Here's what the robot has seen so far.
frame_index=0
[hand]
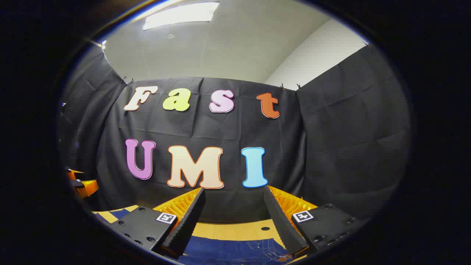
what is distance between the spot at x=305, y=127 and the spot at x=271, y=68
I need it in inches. 85.3
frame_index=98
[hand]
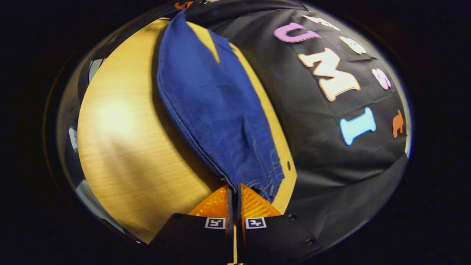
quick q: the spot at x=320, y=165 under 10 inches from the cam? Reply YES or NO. NO
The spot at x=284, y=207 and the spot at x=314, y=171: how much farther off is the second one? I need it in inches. 11.0
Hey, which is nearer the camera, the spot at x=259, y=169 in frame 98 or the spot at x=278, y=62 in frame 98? spot at x=259, y=169 in frame 98
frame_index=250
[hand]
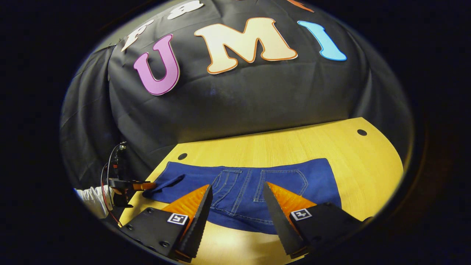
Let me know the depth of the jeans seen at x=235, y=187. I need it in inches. 11.0
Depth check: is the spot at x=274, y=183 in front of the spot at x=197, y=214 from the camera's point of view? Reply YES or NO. NO
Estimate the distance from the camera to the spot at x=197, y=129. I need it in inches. 22.3
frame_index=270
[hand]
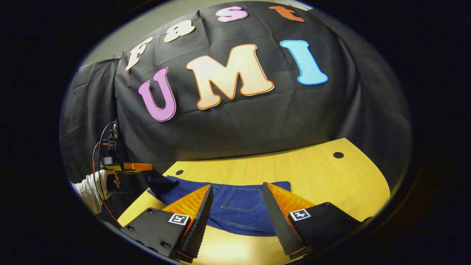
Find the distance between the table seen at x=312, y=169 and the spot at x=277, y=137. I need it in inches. 9.6
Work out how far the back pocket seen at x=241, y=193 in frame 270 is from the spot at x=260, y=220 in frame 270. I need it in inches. 5.4
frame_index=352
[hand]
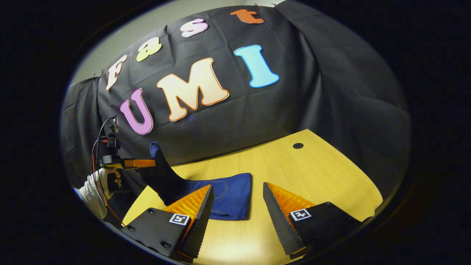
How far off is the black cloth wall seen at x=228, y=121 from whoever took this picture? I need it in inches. 24.4
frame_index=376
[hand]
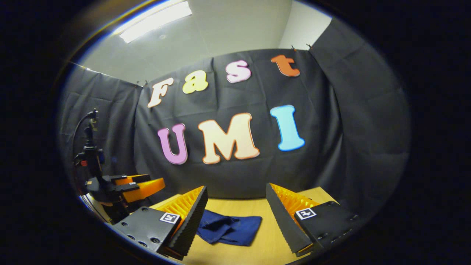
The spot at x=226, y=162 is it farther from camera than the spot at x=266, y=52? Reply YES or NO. NO
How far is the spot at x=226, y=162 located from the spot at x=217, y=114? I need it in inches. 14.7
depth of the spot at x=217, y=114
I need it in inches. 30.7
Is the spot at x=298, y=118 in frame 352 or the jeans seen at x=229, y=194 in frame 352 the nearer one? jeans seen at x=229, y=194 in frame 352
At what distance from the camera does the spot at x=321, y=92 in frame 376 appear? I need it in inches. 26.1
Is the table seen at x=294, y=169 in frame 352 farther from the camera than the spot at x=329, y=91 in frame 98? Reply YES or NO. NO
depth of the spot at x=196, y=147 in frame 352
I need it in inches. 26.8
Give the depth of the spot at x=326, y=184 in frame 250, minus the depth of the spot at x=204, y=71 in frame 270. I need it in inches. -10.8
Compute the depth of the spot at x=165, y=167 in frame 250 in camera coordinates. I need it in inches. 18.9
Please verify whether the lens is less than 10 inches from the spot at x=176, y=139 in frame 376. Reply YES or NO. NO
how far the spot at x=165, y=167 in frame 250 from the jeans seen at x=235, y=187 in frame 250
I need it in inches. 15.5
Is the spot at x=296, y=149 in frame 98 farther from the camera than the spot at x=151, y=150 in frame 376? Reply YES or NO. NO
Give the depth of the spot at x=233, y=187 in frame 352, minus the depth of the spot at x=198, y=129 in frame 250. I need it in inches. -6.5
